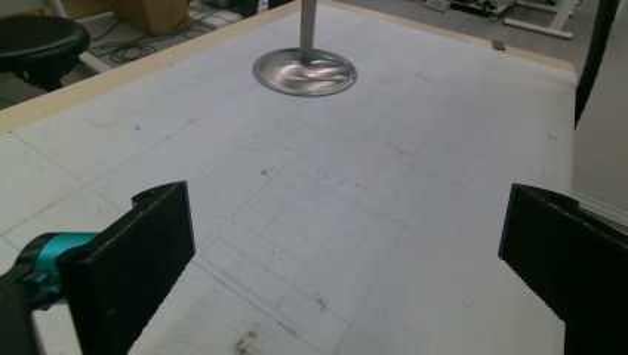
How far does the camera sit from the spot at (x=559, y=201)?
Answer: ~2.7 in
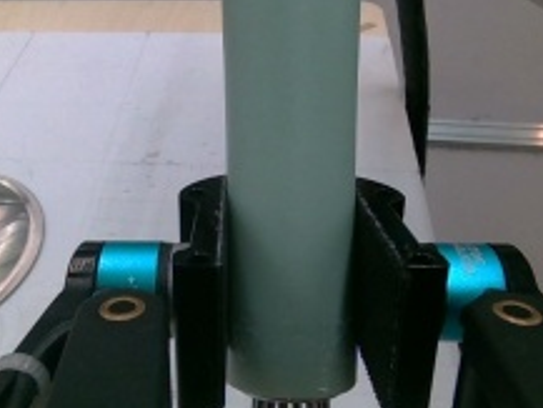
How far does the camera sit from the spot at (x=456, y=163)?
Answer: ~52.3 in
